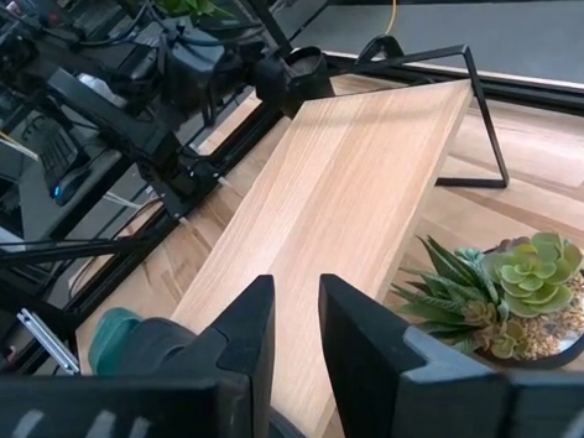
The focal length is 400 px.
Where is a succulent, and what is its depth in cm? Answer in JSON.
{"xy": [533, 264], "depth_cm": 30.1}
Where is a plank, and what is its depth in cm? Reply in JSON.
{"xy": [322, 220], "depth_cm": 35.7}
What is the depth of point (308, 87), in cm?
66.9
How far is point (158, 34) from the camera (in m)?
0.564
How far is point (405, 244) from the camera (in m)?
0.301
